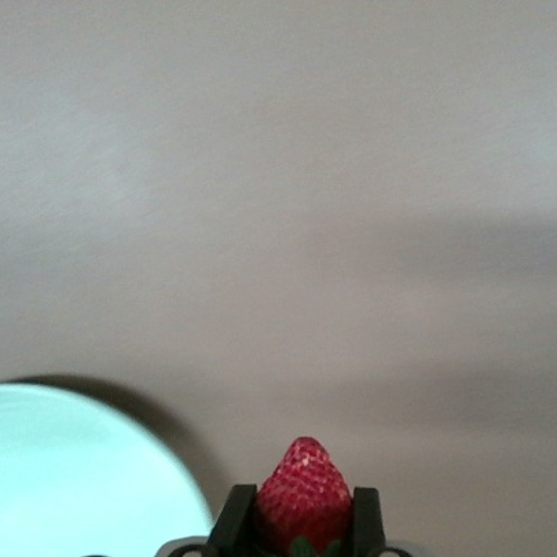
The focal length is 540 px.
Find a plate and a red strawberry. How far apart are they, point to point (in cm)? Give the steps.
Plate: at (18, 510), depth ≈ 30.6 cm
Red strawberry: at (303, 487), depth ≈ 14.5 cm
Offset in the image plane ≈ 18.5 cm
Depth offset = 30.6 - 14.5 = 16.1 cm
Straight-line distance = √(offset in the image plane² + depth offset²) = √(18.5² + 16.1²) = 24.5 cm
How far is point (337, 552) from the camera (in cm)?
14.3
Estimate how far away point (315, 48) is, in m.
0.255
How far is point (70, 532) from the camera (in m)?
0.310
